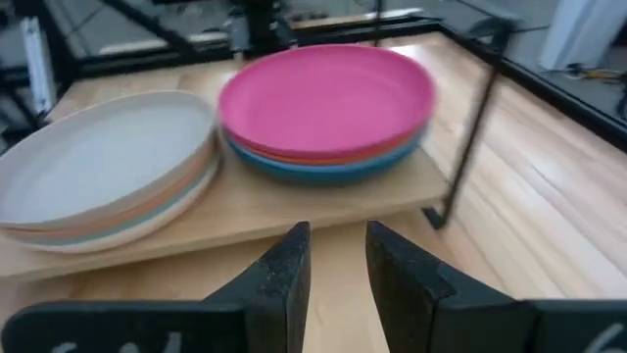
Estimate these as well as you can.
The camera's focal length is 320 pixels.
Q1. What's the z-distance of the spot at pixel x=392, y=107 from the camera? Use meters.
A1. about 0.296 meters

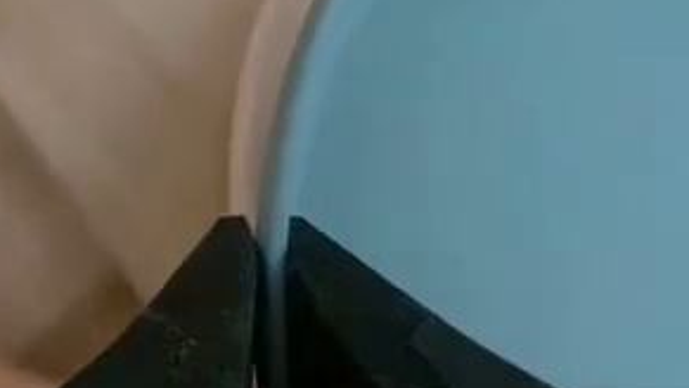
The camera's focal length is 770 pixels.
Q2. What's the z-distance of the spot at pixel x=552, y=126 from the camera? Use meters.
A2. about 0.148 meters

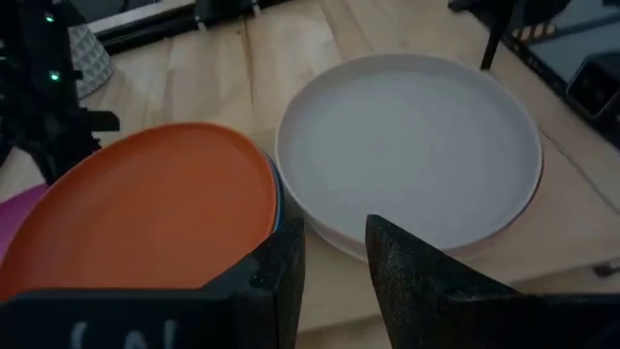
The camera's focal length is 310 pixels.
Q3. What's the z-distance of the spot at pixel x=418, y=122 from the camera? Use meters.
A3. about 0.278 meters

